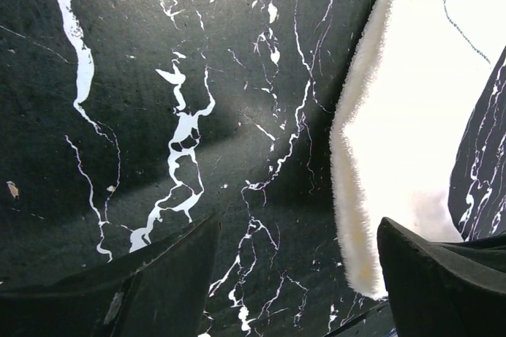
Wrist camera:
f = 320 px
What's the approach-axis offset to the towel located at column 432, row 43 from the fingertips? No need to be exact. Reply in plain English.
The approach-axis offset between the TCP and the towel is 14 cm.
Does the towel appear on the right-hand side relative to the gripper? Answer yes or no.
Yes.
